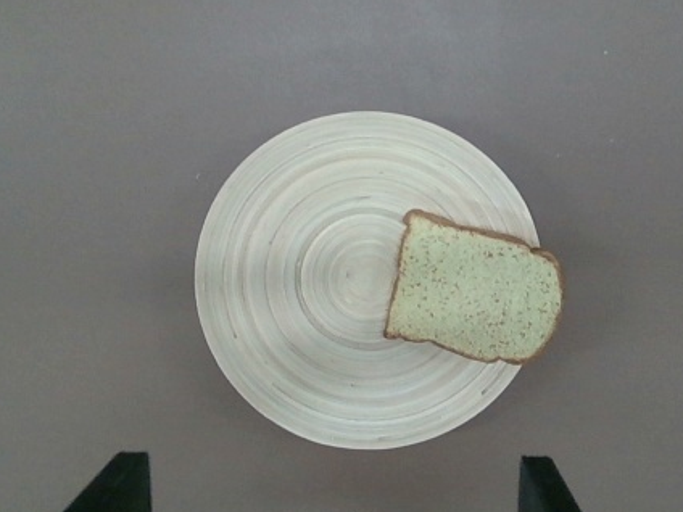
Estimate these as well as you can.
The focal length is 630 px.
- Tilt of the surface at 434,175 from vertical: 70°
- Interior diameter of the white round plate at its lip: 27.2 centimeters
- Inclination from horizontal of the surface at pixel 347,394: 15°
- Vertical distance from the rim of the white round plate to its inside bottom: 2.8 centimeters
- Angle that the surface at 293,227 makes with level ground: 13°
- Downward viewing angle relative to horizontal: 77°
